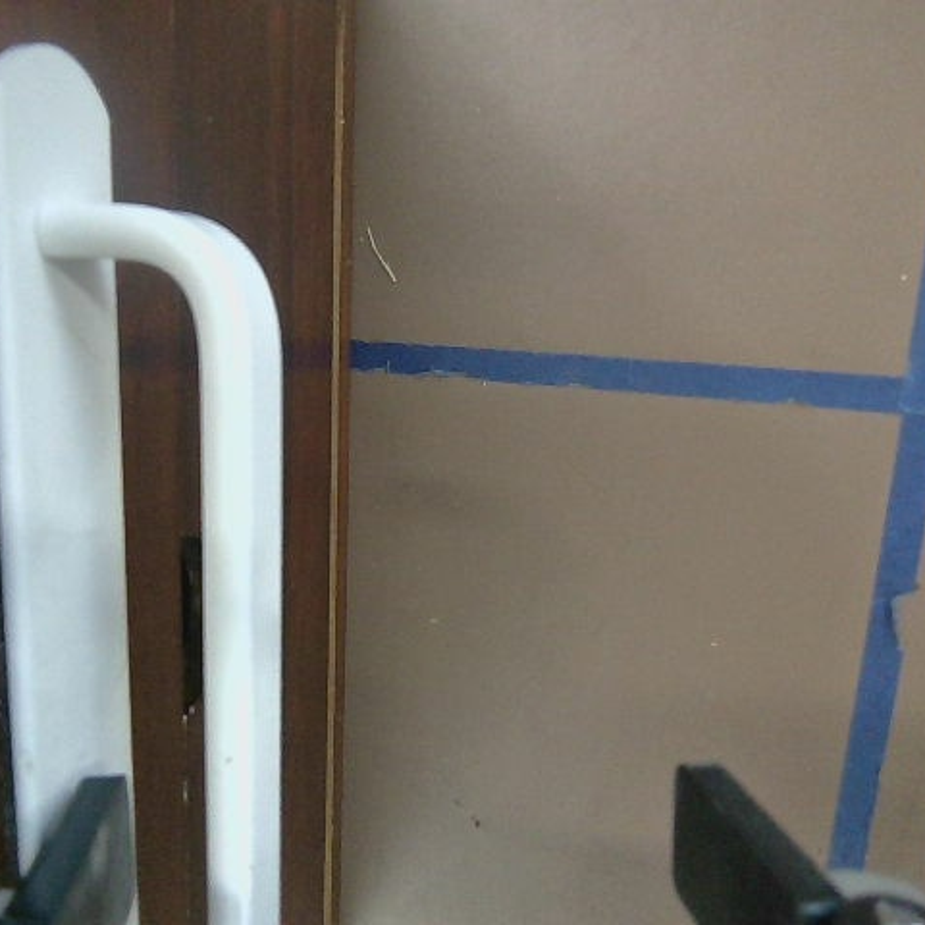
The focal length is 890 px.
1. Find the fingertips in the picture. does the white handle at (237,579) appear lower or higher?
higher
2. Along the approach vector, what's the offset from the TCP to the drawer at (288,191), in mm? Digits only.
80
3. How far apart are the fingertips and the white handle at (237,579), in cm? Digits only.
6.1
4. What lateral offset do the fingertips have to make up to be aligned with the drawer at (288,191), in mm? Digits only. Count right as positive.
-23
